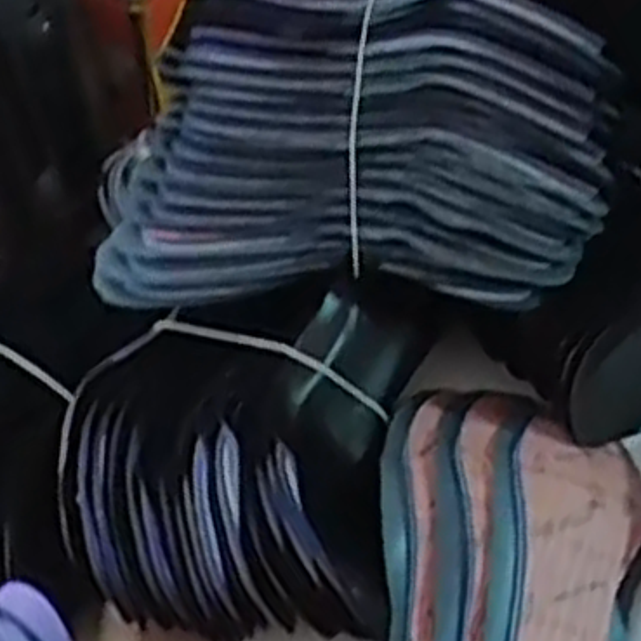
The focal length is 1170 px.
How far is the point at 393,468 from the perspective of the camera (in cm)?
65.5

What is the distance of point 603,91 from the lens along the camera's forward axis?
2.038 feet

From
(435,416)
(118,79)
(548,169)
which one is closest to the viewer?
(548,169)

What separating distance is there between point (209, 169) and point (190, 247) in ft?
0.154

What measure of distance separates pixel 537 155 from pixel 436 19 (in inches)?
3.49

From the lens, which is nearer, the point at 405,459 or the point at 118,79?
the point at 405,459

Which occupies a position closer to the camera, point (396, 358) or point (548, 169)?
point (548, 169)

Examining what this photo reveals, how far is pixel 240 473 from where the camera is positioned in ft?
2.025

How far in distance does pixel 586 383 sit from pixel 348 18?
0.286 meters

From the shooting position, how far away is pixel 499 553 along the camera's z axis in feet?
2.048

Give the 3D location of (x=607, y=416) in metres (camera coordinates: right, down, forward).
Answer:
(0.190, 0.063, 0.775)

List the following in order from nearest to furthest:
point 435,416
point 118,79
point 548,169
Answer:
1. point 548,169
2. point 435,416
3. point 118,79

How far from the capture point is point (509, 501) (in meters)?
0.633

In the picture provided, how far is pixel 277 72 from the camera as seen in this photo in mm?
652

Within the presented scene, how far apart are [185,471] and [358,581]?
11.3 centimetres

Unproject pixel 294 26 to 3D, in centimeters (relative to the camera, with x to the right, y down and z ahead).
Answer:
(-1.5, -16.4, 65.3)

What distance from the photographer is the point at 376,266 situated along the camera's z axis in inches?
25.57

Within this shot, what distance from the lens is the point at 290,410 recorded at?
63.8 centimetres

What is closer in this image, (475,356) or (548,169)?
(548,169)

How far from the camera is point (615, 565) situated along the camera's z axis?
0.636m

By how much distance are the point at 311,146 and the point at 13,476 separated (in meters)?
0.247

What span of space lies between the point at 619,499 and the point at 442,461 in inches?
4.03

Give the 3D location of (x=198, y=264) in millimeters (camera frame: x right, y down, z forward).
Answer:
(-70, -32, 680)
